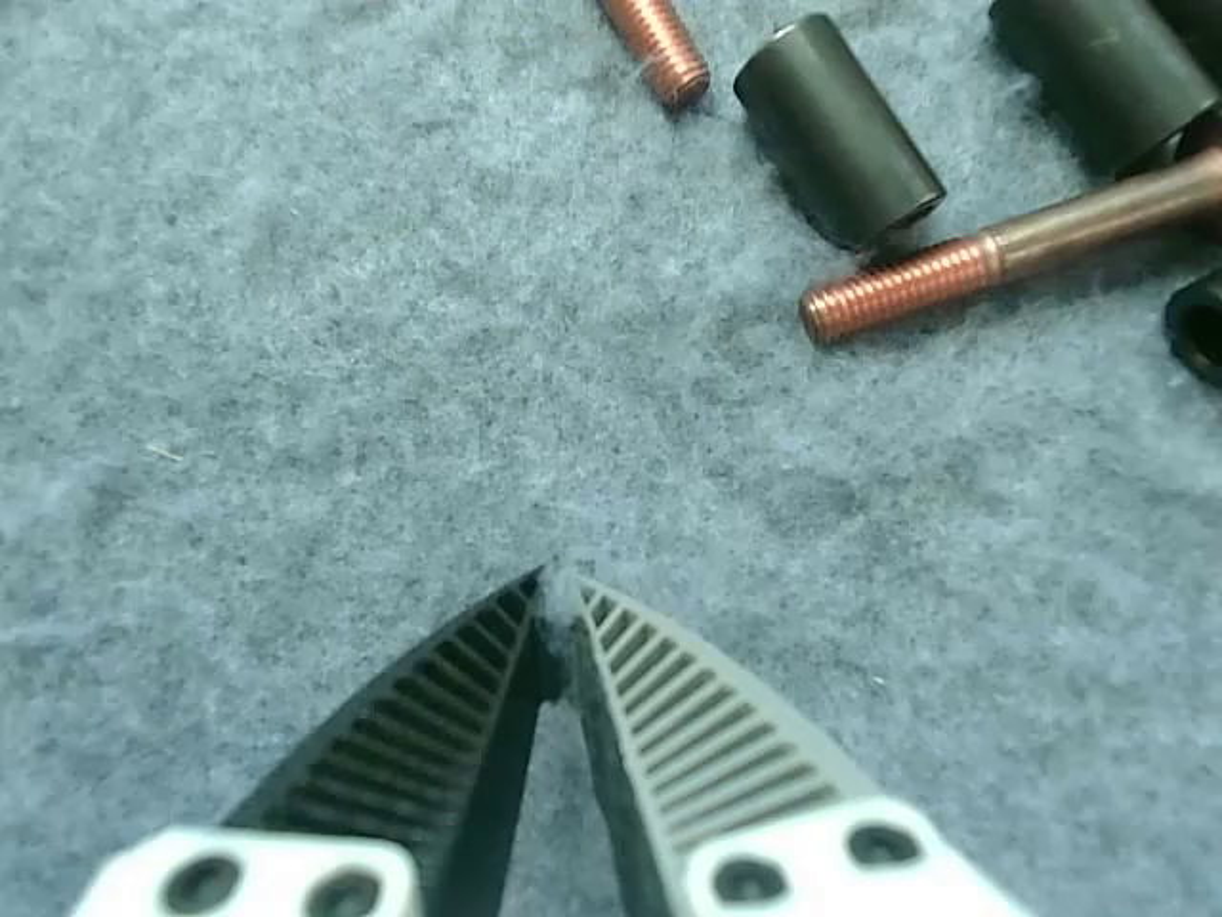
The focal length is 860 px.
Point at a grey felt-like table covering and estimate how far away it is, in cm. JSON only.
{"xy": [289, 308], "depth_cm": 14.3}
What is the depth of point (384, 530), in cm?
13.9
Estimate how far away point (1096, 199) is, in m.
0.130
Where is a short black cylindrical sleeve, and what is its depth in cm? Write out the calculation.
Pixel: (841, 130)
Endpoints: (765, 41), (894, 233)
Size in the image = sqrt((894 - 765)^2 + (233 - 41)^2) = 231 px
Actual size: about 3.5 cm
Depth = focal length * actual size / size in the image = 860 * 3.5 / 231 = 13.0 cm
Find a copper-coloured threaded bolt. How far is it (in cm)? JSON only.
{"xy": [1012, 247], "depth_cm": 13.0}
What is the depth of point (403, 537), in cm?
13.8
